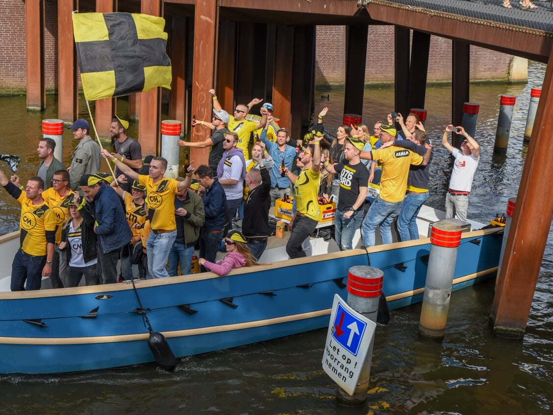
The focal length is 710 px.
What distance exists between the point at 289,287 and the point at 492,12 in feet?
15.6

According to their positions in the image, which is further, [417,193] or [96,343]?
[417,193]

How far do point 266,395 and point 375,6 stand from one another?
6886mm

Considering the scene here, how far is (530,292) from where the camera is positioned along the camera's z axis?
858 cm

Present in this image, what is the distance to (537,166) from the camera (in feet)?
26.8

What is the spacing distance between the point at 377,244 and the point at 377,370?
2.88m

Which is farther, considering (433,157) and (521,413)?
(433,157)

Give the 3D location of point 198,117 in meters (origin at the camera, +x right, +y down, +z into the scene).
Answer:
(-1.53, -1.77, 13.98)

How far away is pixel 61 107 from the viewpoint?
18394 millimetres

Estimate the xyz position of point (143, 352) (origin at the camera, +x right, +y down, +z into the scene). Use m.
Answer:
(-1.44, 1.56, 7.68)

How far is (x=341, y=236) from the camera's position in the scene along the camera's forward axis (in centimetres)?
950

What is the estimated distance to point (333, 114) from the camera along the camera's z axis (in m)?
23.8

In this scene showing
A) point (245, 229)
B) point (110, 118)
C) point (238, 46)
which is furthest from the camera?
point (238, 46)

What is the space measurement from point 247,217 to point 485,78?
87.5 ft

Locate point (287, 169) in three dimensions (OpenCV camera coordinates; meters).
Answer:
(0.14, -0.49, 9.31)

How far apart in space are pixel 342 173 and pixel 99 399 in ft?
13.3

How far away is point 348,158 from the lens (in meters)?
8.96

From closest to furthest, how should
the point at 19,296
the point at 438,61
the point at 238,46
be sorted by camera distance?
the point at 19,296 < the point at 238,46 < the point at 438,61

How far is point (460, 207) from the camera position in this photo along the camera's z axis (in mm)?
10288

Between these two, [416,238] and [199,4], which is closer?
[416,238]

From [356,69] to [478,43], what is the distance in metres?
7.54

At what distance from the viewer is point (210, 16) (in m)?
13.5

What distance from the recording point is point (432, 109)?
1019 inches
